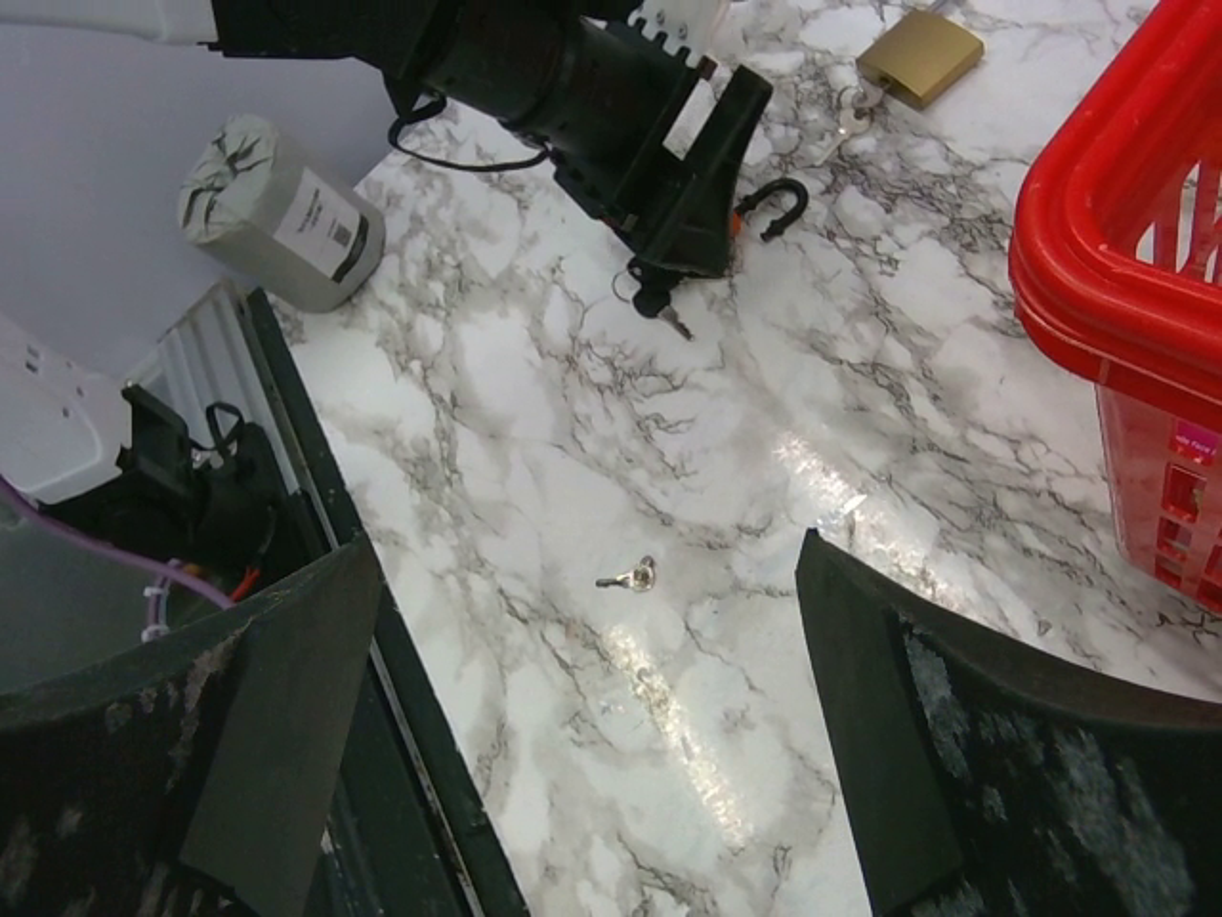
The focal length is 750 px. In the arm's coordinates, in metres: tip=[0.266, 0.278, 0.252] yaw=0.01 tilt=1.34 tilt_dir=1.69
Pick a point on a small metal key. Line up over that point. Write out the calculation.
Small metal key: pixel (642, 574)
Spot straight below the gripper: (820, 706)
Offset right in the image: about -0.086 m
Offset up in the image: about 0.075 m
Image right, in the arm's axes = (cos(yaw), sin(yaw)) = (cos(0.01), sin(0.01)) = (1.000, 0.010)
Image up, in the arm's axes = (-sin(yaw), cos(yaw)) = (-0.010, 1.000)
Move = offset right * image right + offset up * image up = -0.086 * (1.000, 0.010) + 0.075 * (-0.010, 1.000) = (-0.087, 0.074) m
New position = tip + move = (0.266, 0.278) + (-0.087, 0.074) = (0.179, 0.352) m
Length of the move = sqrt((-0.087)^2 + 0.074^2) = 0.114 m
Lined up to begin with (within 0.02 m)? 0.114 >= 0.02, so no
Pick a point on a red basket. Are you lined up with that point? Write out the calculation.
Red basket: pixel (1117, 228)
Spot straight below the gripper: (820, 706)
Offset right in the image: about 0.105 m
Offset up in the image: about 0.047 m
Image right, in the arm's axes = (cos(yaw), sin(yaw)) = (cos(0.01), sin(0.01)) = (1.000, 0.010)
Image up, in the arm's axes = (-sin(yaw), cos(yaw)) = (-0.010, 1.000)
Move = offset right * image right + offset up * image up = 0.105 * (1.000, 0.010) + 0.047 * (-0.010, 1.000) = (0.105, 0.048) m
New position = tip + move = (0.266, 0.278) + (0.105, 0.048) = (0.371, 0.326) m
Length of the move = sqrt(0.105^2 + 0.048^2) = 0.115 m
Lined up (within 0.02 m)? 0.115 >= 0.02, so no
